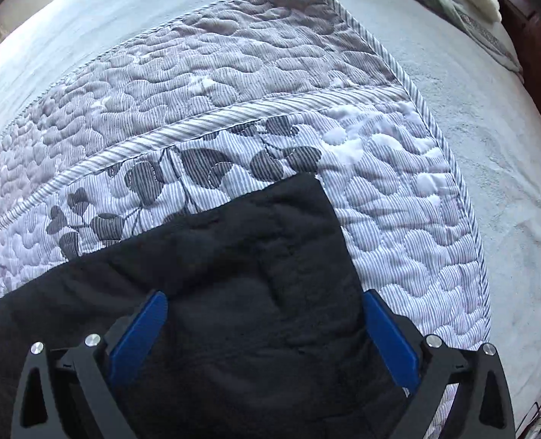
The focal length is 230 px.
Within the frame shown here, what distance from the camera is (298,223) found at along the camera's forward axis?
0.114 m

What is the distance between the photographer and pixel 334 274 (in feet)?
0.361

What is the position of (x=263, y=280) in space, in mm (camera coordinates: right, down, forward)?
(-3, 29, 110)

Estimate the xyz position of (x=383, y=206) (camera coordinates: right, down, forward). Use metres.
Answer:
(0.062, -0.007, 0.119)

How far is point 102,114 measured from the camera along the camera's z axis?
0.133m

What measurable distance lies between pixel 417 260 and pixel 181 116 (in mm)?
166

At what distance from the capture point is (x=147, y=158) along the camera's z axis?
123mm

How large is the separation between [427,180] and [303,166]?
8.2cm

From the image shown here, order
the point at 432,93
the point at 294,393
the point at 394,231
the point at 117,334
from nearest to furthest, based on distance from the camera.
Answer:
the point at 117,334 < the point at 294,393 < the point at 394,231 < the point at 432,93

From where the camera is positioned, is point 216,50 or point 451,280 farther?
point 216,50

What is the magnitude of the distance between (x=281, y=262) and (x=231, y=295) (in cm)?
2.9

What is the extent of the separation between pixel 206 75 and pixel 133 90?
6.1 cm

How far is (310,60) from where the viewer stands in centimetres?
14.0

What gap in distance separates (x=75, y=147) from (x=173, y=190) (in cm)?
10.6

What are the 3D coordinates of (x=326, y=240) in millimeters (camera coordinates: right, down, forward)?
(28, 10, 114)

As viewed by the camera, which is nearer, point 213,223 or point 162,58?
point 213,223

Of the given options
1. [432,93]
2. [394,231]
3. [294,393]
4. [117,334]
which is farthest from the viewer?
[432,93]

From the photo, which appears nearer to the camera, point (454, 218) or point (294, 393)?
point (294, 393)

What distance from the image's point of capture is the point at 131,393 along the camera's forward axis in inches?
3.42

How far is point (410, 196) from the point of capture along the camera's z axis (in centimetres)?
12.2

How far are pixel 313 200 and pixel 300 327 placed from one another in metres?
0.063

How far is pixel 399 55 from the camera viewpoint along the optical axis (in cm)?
15.4

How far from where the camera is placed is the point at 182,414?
0.288 feet
